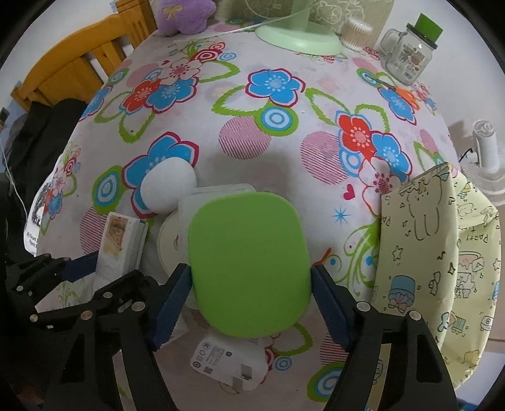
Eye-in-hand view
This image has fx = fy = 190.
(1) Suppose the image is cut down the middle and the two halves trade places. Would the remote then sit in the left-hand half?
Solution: No
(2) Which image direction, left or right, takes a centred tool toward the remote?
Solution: Left
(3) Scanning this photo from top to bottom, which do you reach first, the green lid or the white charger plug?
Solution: The green lid
